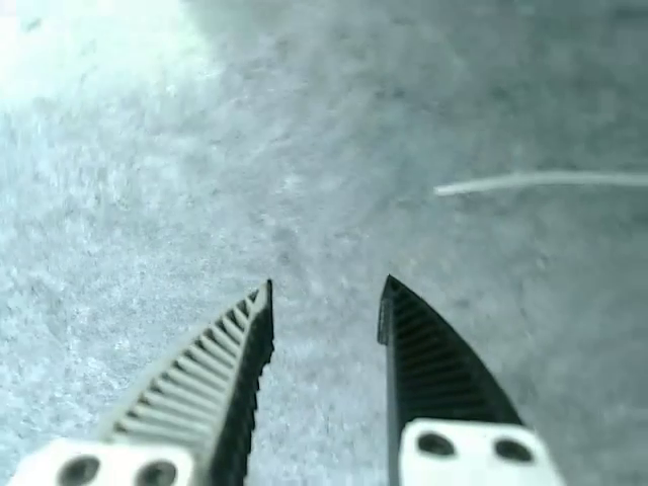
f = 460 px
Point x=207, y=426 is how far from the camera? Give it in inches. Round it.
3 in.
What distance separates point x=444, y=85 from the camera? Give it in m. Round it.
0.16 m.
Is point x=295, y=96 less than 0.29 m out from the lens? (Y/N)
Y.
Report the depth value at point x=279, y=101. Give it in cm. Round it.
17 cm.
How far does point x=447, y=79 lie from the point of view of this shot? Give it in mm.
160 mm.
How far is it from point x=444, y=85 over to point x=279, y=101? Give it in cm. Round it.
6 cm.
